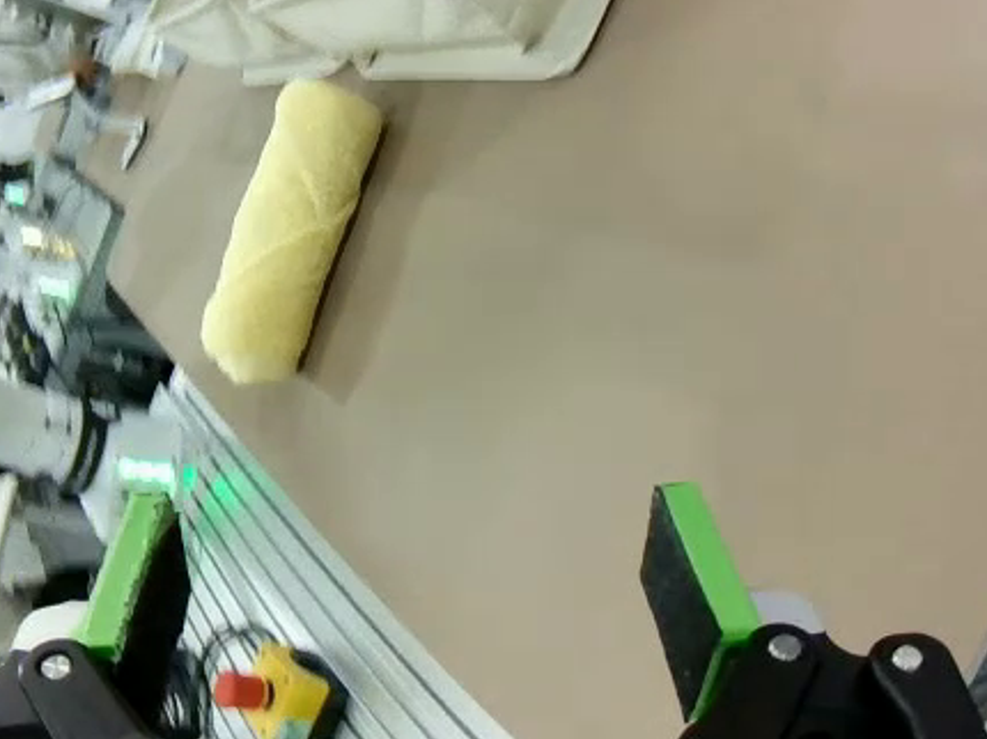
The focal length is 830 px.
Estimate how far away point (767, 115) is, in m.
0.347
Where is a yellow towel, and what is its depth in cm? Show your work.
Location: (297, 209)
Edge pixels: (234, 381), (339, 88)
Span in pixels = √((339 - 234)² + (381 - 88)²) = 311 px
True span ≈ 22.1 cm
Depth = focal length · true span / span in pixels = 830 · 22.1 / 311 = 59.0 cm
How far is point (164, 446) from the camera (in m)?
1.057
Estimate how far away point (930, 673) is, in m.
0.089
